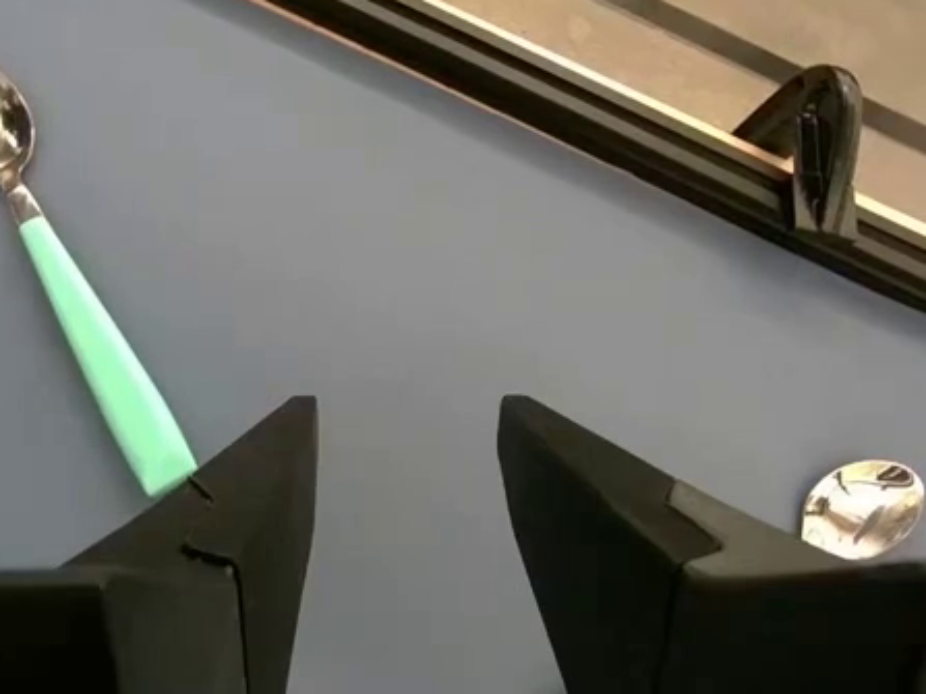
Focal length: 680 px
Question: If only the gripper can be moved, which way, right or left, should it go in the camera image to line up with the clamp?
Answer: right

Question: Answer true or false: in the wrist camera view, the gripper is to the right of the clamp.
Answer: false

